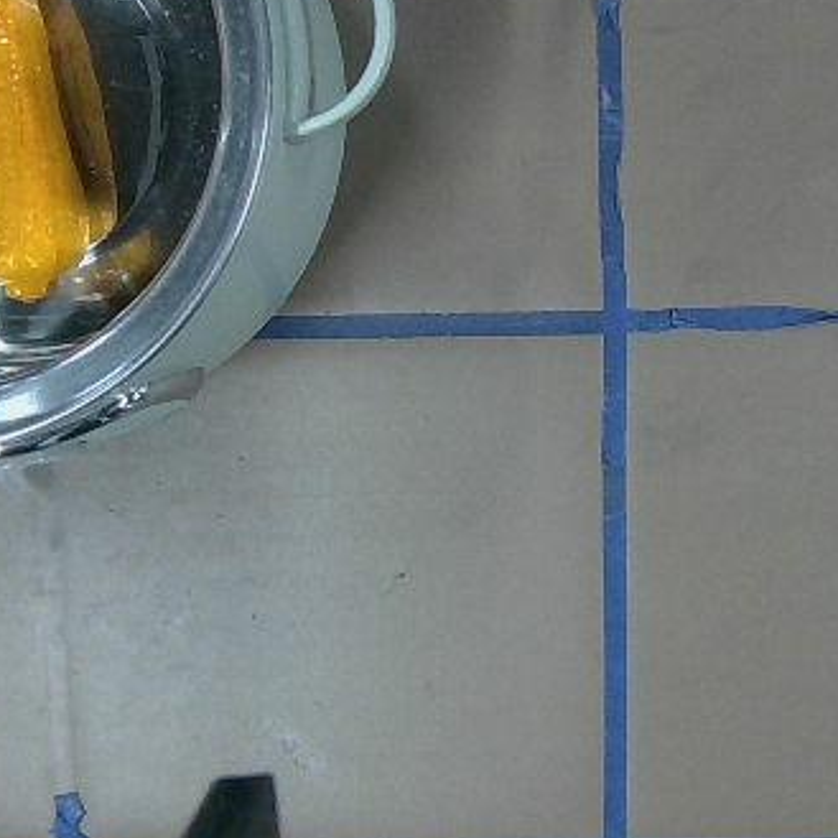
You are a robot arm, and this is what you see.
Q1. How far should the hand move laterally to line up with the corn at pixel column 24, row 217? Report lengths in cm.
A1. left 19cm

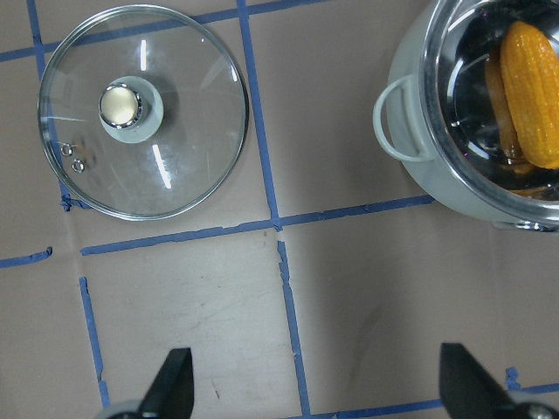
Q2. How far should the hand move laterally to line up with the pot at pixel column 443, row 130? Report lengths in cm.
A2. right 11cm

